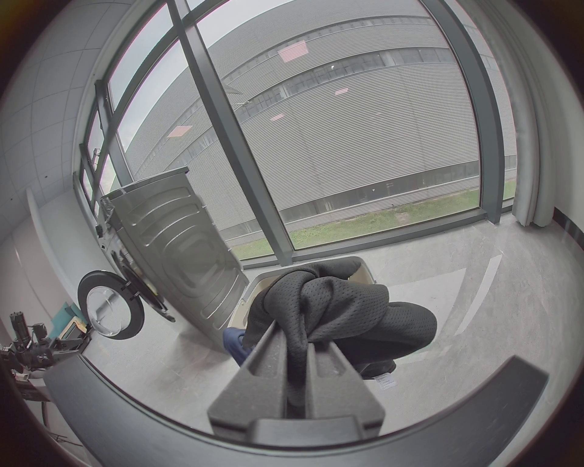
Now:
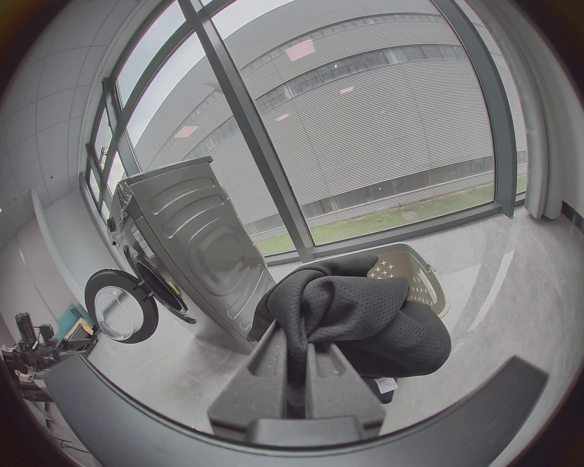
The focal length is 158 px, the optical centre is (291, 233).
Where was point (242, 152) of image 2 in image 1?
[223, 159]
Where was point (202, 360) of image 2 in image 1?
[184, 356]
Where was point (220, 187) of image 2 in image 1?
[196, 196]
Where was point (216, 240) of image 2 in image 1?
[191, 246]
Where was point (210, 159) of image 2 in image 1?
[186, 169]
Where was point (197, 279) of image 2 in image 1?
[172, 282]
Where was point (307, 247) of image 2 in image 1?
[285, 251]
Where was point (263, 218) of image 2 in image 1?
[244, 222]
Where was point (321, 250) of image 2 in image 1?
[301, 253]
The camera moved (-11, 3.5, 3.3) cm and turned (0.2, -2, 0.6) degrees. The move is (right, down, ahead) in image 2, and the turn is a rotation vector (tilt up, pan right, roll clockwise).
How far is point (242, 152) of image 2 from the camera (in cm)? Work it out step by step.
In image 1: (223, 159)
Lens distortion: too large to triangulate
Depth ~ 93.2 cm
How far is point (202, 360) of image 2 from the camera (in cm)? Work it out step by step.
In image 1: (184, 356)
Lens distortion: too large to triangulate
Depth ~ 65.9 cm
